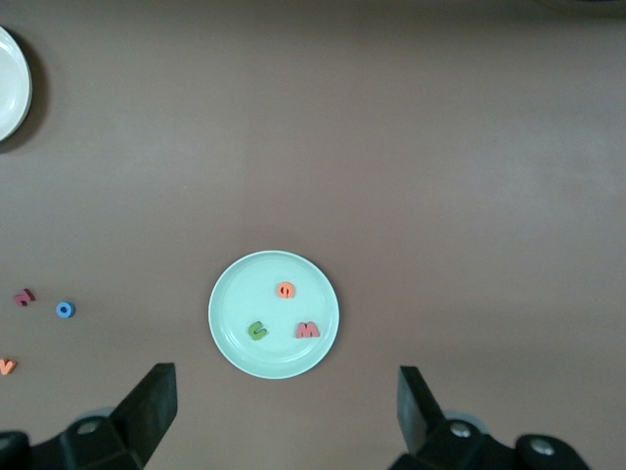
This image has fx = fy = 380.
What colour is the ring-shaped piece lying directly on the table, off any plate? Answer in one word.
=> Blue
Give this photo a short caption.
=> Toy letters on and around a plate
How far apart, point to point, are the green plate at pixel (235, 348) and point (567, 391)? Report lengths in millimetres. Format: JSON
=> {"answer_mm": 524}
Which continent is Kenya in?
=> Kenya is in Africa.
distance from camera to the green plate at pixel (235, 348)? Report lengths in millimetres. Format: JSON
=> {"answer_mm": 591}
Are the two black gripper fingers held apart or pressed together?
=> Held apart
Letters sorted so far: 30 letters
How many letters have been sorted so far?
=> 30 letters have been sorted so far.
